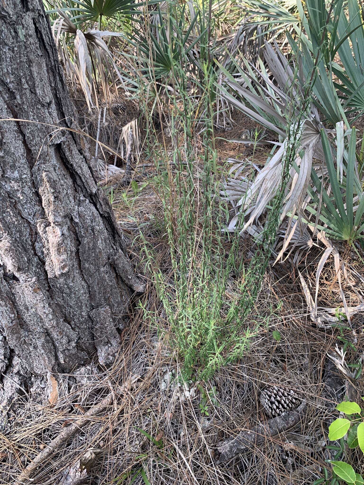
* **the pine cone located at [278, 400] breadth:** 0.066 meters
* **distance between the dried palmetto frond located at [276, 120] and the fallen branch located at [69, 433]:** 0.897 meters
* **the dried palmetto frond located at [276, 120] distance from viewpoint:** 1.063 meters
